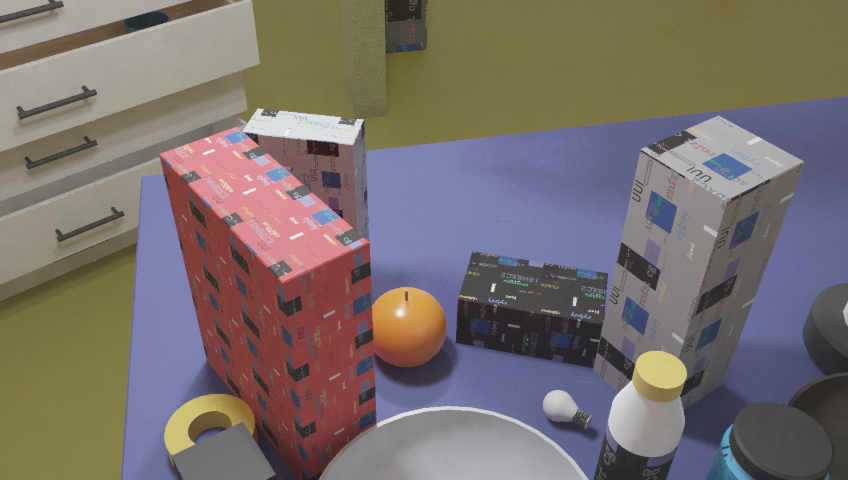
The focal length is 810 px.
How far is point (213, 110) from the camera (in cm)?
180.1
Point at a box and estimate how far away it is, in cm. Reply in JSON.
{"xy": [276, 296], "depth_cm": 46.6}
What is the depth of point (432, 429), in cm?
57.6
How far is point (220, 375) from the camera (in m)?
0.657
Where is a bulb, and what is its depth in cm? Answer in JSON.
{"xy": [564, 409], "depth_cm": 61.5}
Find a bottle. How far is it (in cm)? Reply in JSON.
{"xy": [645, 422], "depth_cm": 49.5}
